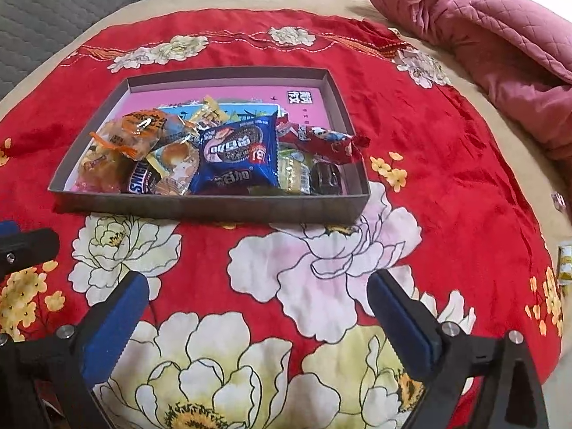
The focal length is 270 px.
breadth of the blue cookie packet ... 0.064 m
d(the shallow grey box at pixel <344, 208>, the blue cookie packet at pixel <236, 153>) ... 0.097 m
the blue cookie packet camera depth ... 0.211 m
